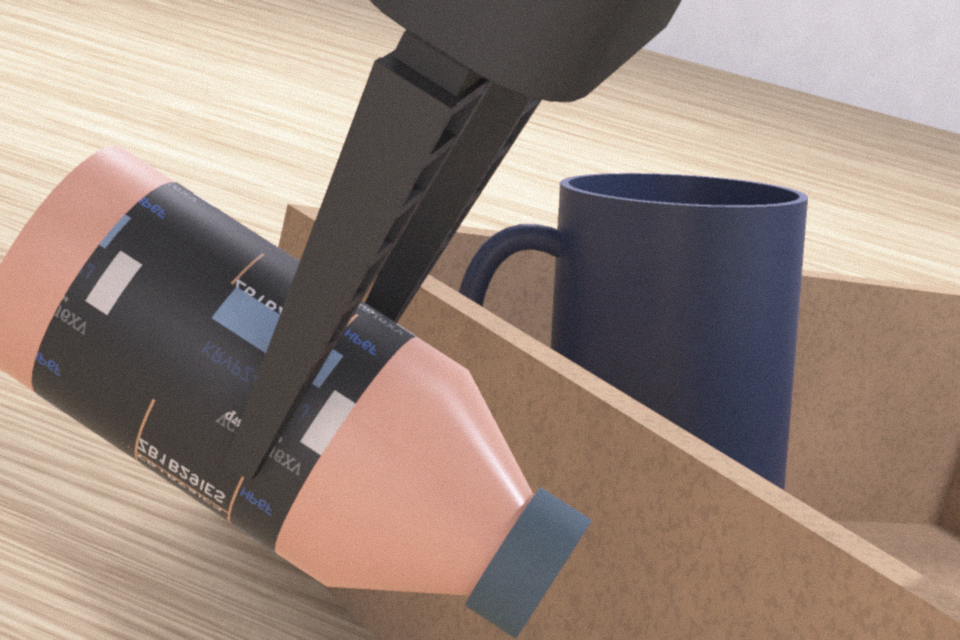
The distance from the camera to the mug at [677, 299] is 70 cm.
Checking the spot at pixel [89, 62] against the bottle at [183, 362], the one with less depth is the bottle at [183, 362].
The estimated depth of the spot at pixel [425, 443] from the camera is 41 cm.
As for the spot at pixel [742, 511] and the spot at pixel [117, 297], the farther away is the spot at pixel [742, 511].
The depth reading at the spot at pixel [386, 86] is 34 cm.
